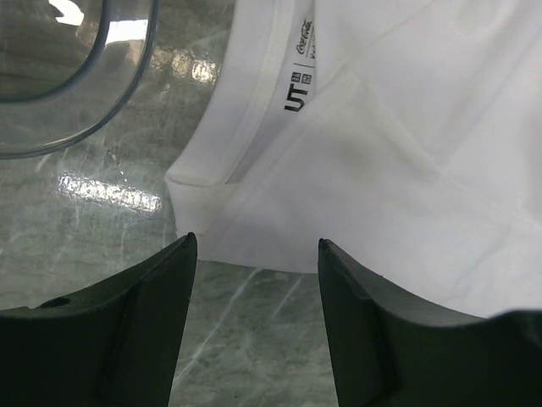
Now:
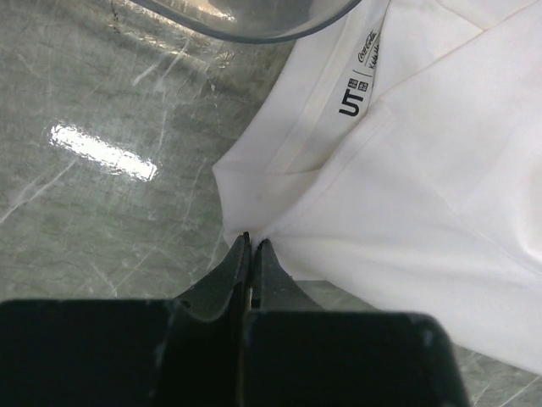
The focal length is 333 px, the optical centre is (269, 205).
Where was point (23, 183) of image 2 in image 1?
out of view
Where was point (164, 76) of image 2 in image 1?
[64, 157]
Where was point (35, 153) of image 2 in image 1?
out of view
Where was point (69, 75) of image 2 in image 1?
out of view
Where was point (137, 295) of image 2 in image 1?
hidden
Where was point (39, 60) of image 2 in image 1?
out of view
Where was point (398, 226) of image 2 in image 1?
hidden
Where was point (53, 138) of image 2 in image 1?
out of view
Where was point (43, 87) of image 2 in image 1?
out of view
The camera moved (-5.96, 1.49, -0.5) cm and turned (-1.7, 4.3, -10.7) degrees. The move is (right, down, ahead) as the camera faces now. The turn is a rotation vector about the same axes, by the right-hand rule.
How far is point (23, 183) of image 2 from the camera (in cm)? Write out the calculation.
Same point in image 1: out of view, so can't triangulate
Depth by eye ≈ 17.2 cm
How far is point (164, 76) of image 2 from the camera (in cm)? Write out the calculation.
Same point in image 1: (64, 157)
Lens distortion: small
Without the rotation = (64, 157) rotated by (1.7, -4.3, 10.7) degrees = (41, 102)
Disparity in x = 41 - 164 = -123 px
Pixels from centre = 41 - 269 = -228 px
Depth = (focal length × move right - pixels from centre × move ahead) / disparity = (333 × (-5.96) - (-228) × (-0.5)) / (-123) = (-1984.68 - 114) / (-123) = -2098.68 / (-123) = 17.1 cm
